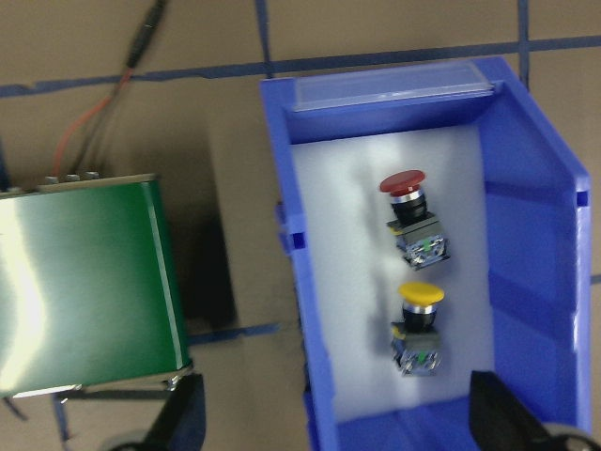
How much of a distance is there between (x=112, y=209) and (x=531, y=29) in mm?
425

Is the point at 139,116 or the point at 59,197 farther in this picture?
the point at 139,116

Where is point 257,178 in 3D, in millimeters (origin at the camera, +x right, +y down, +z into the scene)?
(-42, -45, 415)

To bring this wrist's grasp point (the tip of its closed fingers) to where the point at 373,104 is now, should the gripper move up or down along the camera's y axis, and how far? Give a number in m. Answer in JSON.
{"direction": "up", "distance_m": 0.154}

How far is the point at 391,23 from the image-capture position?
41.2 centimetres

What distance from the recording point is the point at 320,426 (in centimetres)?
30.8

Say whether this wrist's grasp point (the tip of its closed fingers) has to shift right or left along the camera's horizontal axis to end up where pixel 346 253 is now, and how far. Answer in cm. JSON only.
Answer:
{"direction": "right", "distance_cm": 3.0}

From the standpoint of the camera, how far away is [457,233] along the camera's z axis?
41.6 centimetres

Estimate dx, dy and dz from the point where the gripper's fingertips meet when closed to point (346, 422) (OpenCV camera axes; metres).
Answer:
(0.031, 0.137, 0.272)

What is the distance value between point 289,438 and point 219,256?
0.212 meters

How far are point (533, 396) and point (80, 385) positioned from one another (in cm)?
38.2

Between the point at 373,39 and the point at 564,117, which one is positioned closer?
the point at 373,39

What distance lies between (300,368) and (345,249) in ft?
0.461

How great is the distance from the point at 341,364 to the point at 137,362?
186 mm

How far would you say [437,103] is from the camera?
1.190ft

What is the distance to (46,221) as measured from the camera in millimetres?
334

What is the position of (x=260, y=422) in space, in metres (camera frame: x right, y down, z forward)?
(-0.044, 0.206, 0.457)

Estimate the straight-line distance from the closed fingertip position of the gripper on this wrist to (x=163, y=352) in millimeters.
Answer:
237

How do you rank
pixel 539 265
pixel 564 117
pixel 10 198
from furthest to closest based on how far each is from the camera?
pixel 564 117 > pixel 539 265 > pixel 10 198

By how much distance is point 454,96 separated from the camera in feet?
1.179

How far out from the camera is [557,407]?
35.2cm

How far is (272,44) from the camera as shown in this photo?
0.402 metres

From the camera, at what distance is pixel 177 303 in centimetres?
35.6

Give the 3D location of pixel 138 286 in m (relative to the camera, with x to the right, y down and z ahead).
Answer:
(-0.131, 0.048, 0.349)

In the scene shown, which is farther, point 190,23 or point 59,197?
point 190,23

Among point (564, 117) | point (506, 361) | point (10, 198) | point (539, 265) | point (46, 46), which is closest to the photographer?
point (10, 198)

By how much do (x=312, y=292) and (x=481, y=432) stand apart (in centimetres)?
16.8
